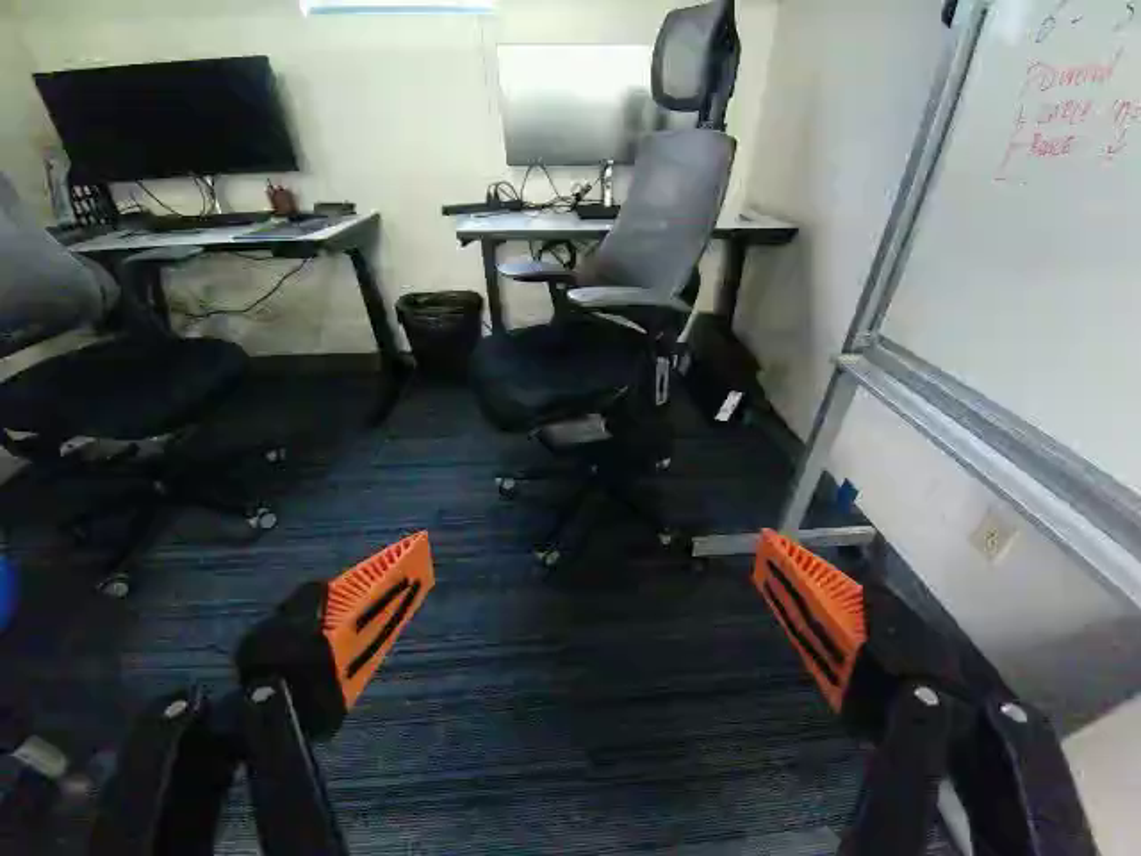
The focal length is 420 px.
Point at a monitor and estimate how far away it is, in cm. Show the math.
Position in the image: (200, 116)
Edges: (162, 63), (169, 177)
Size in pixels = √((169 − 162)² + (177 − 63)²) = 114 px
Real size ≈ 37.3 cm
Depth = focal length × real size / size in pixels = 420 × 37.3 / 114 = 137.4 cm
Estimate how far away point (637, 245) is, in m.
1.039
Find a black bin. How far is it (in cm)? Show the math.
Position in the image: (441, 321)
Edges: (439, 293), (439, 377)
Size in pixels = 377 − 293 = 84 px
Real size ≈ 39.4 cm
Depth = focal length × real size / size in pixels = 420 × 39.4 / 84 = 197.0 cm
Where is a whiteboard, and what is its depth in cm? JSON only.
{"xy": [1020, 277], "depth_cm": 55.7}
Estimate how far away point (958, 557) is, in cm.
98.9
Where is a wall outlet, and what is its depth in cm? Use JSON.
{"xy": [995, 534], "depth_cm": 89.0}
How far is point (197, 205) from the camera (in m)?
1.770
